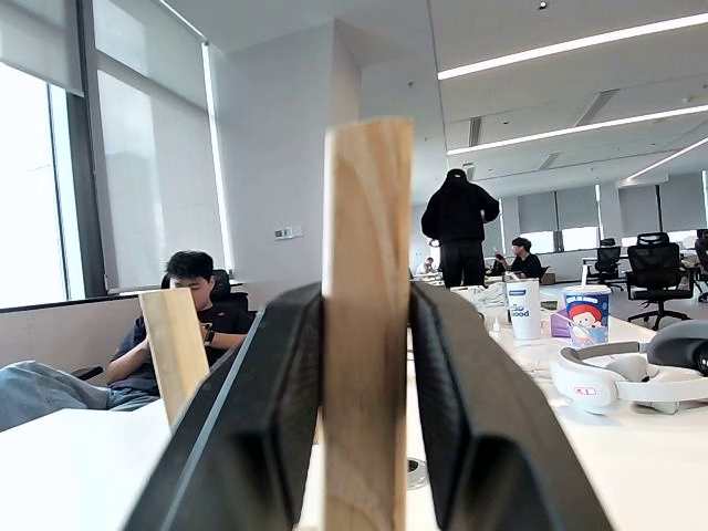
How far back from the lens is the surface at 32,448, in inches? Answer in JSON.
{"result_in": 20.8}
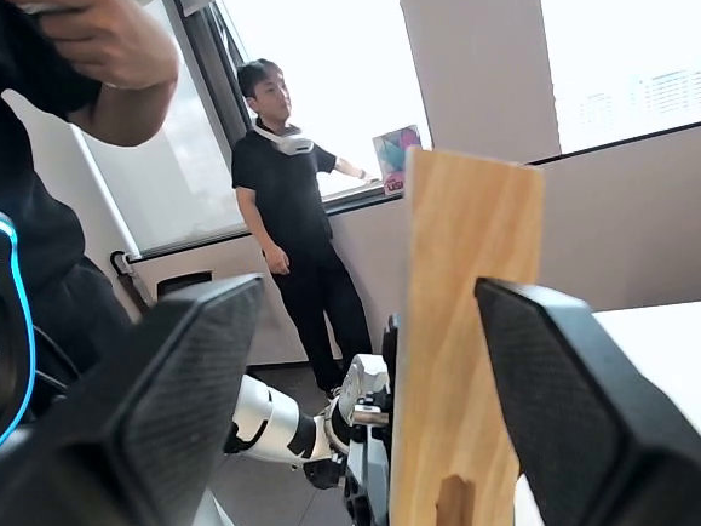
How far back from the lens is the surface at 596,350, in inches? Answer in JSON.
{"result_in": 2.4}
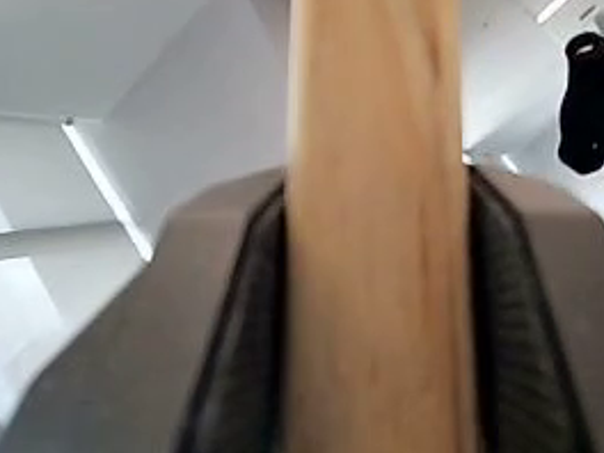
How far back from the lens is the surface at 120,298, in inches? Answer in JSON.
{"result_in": 2.9}
